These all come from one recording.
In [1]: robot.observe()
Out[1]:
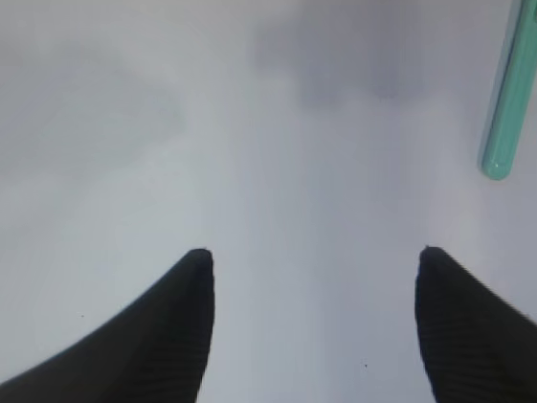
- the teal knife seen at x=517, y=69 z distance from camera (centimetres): 27
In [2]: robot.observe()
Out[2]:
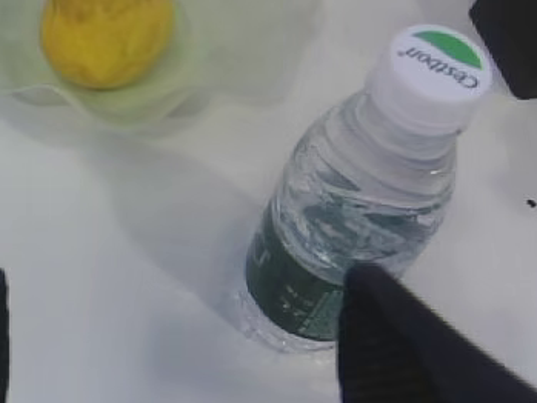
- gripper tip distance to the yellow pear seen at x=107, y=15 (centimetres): 27
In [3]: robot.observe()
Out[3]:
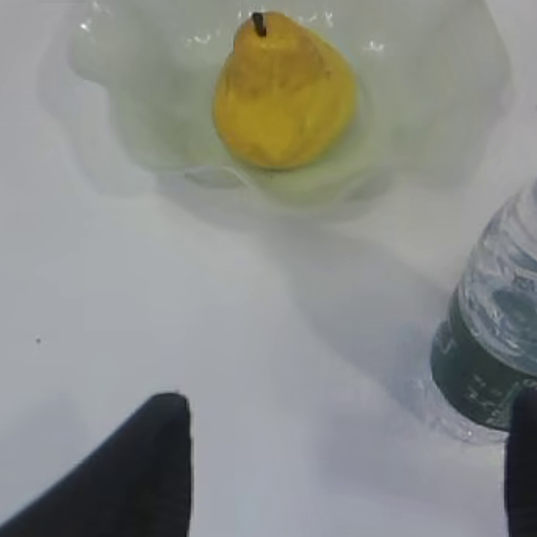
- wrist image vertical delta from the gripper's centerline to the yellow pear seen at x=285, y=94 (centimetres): 1 up
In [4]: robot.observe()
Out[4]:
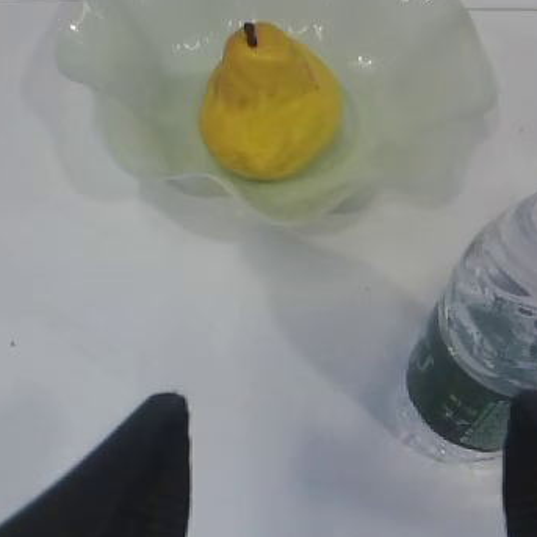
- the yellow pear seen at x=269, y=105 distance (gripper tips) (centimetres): 26
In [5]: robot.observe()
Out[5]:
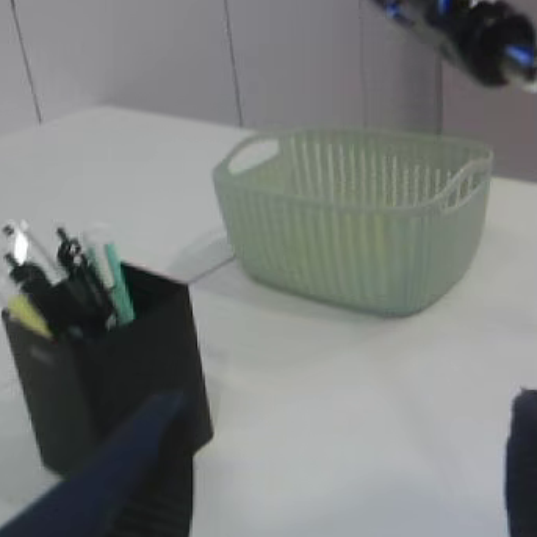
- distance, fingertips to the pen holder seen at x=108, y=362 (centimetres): 29
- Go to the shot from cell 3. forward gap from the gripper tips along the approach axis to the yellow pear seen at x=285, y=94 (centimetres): 26
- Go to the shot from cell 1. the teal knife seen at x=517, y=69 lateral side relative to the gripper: right
